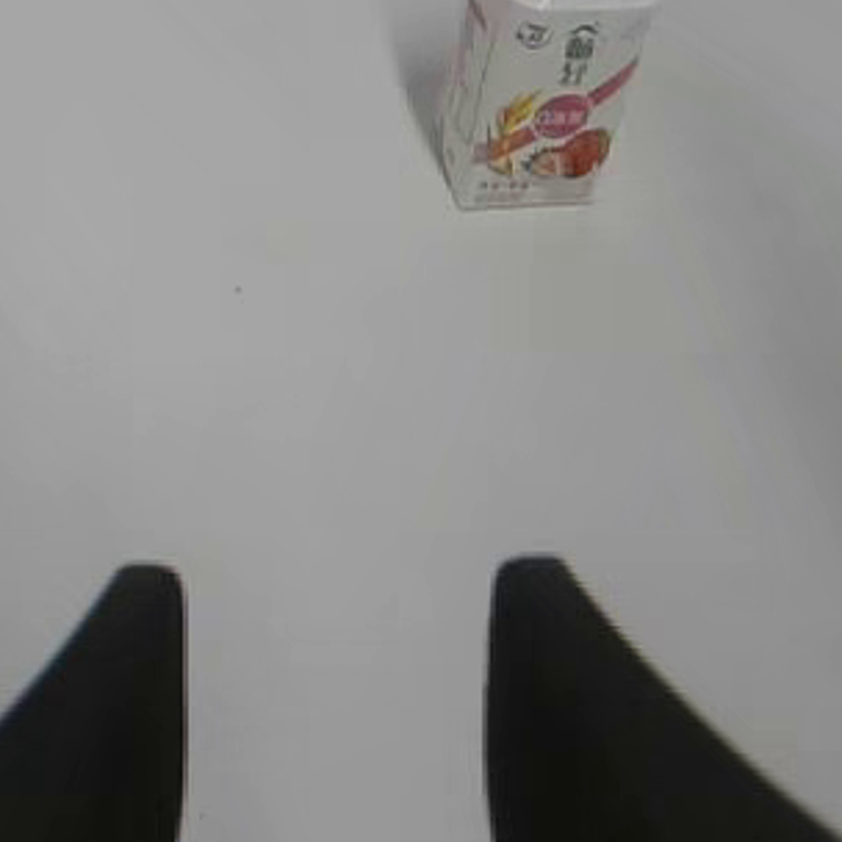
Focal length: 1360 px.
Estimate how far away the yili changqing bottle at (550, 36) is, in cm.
42.4
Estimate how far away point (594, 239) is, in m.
0.47
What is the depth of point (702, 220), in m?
0.48
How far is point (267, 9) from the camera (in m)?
0.55
